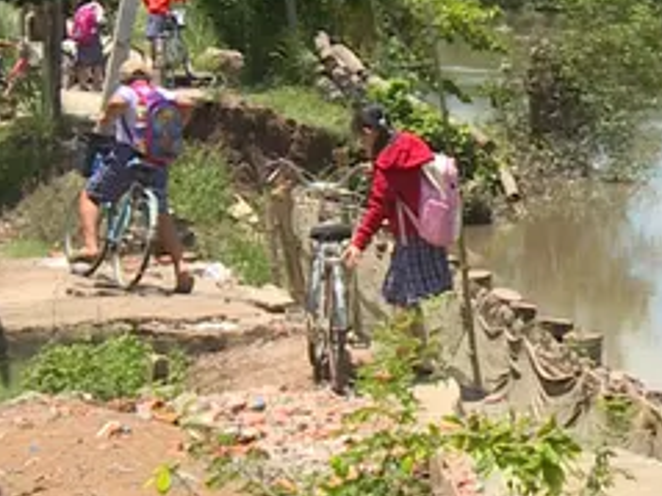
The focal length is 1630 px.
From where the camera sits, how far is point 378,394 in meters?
4.19

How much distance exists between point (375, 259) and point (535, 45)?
1208 cm

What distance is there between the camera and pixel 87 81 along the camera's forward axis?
20.2 meters

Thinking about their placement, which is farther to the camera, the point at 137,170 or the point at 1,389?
the point at 137,170

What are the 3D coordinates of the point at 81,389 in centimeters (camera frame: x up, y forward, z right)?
(-68, 804, -121)

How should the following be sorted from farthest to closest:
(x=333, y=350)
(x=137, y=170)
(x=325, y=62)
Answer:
(x=325, y=62) → (x=137, y=170) → (x=333, y=350)

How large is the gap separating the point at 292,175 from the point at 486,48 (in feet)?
27.9

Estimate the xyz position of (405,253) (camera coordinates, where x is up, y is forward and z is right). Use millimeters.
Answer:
(-27, 8029, 368)

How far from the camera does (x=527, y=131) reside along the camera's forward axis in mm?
22402

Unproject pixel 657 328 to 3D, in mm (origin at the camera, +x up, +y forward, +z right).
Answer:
(-754, 15275, 3068)

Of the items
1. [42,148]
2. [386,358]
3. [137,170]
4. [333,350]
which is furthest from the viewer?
[42,148]

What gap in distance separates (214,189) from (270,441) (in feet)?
23.2

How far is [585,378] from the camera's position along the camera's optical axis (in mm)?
7593

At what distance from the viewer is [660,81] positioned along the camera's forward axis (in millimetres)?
22059

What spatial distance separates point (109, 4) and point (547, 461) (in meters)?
19.9

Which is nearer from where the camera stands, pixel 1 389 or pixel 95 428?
pixel 95 428

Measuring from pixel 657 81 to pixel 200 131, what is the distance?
778cm

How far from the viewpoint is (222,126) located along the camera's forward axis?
17.1m

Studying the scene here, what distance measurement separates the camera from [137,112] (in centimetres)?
968

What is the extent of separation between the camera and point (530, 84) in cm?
2238

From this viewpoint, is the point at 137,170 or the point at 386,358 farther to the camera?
the point at 137,170

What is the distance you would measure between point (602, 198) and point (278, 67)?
16.2 feet

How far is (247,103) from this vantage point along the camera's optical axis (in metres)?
17.3
